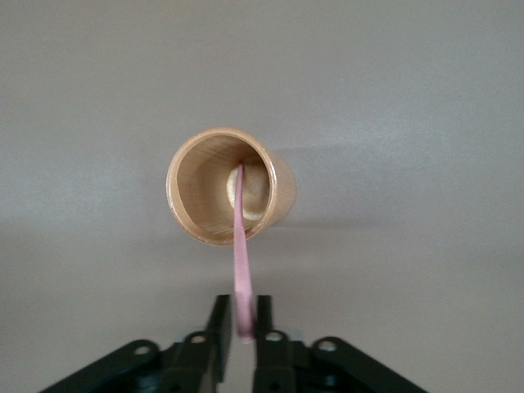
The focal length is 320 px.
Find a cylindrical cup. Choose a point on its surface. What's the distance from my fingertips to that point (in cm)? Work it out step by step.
Where the fingertips would meet: at (243, 313), depth ≈ 16.4 cm
Cylindrical cup: at (201, 182), depth ≈ 27.9 cm
Forward = object depth - fingertip depth = 27.9 - 16.4 = 11.5 cm
Right of the fingertips ≈ -4.5 cm
Down from the fingertips ≈ -7.4 cm
Straight-line distance = √(forward² + right² + down²) = √(11.5² + (-4.5)² + (-7.4)²) = 14.4 cm
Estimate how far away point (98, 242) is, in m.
0.38
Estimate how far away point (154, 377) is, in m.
0.10
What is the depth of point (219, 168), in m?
0.31
